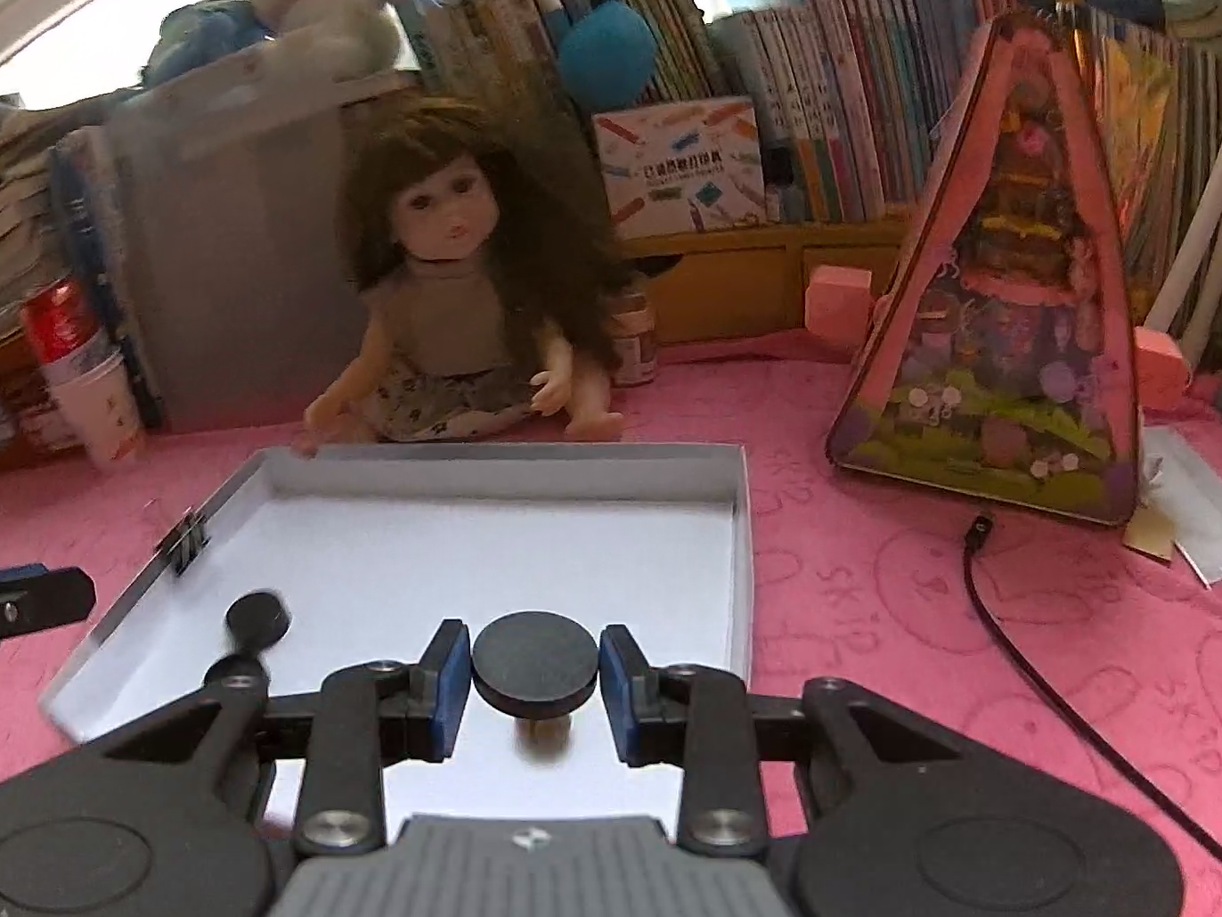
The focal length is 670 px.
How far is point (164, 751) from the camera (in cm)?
7.2
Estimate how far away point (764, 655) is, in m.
0.255
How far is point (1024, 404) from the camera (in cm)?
26.4
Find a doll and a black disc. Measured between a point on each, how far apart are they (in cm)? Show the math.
Doll: pixel (484, 282), depth ~ 40.9 cm
Black disc: pixel (533, 664), depth ~ 14.7 cm
Gap in the image plane ~ 16.9 cm
Depth gap = 40.9 - 14.7 = 26.2 cm
Distance = sqrt(gap in the image plane**2 + depth gap**2) = sqrt(16.9**2 + 26.2**2) = 31.2 cm
